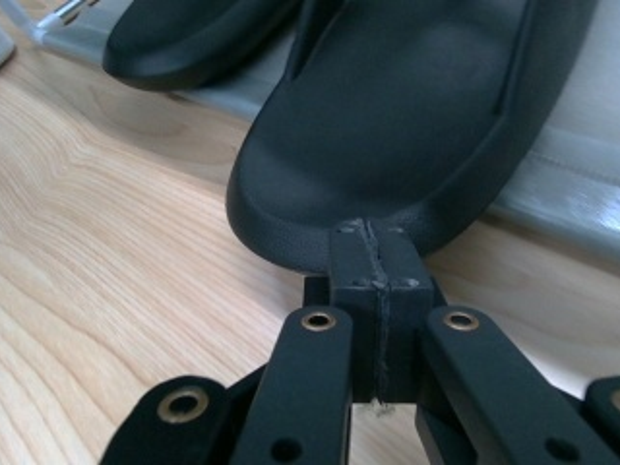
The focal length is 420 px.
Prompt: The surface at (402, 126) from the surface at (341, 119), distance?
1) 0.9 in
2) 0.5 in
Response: 1)

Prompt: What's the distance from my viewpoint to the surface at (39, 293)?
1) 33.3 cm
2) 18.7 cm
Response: 2)

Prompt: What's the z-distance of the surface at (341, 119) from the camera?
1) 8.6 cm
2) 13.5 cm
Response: 2)

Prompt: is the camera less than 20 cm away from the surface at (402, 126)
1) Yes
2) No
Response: 1)

